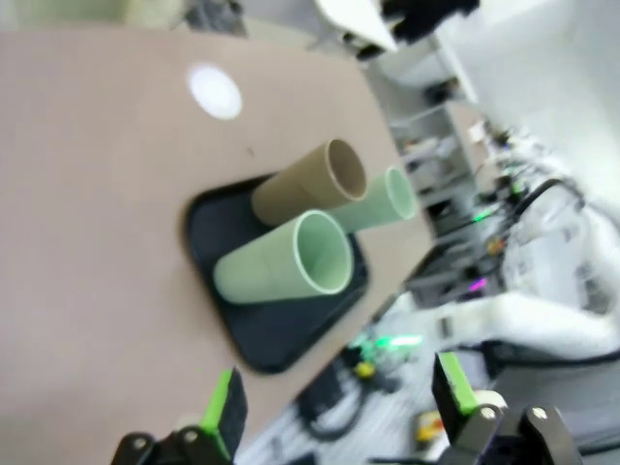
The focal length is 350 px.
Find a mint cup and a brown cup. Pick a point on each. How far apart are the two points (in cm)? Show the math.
Mint cup: pixel (281, 262), depth ≈ 34.4 cm
Brown cup: pixel (325, 179), depth ≈ 41.5 cm
Offset across the image ≈ 10.4 cm
Depth offset = 41.5 - 34.4 = 7.1 cm
Total distance = sqrt(offset across the image^2 + depth offset^2) = sqrt(10.4^2 + 7.1^2) = 12.6 cm
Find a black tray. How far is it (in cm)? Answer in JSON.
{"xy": [272, 333], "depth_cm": 48.1}
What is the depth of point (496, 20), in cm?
283.3
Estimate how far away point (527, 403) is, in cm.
303.8
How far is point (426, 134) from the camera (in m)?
4.01
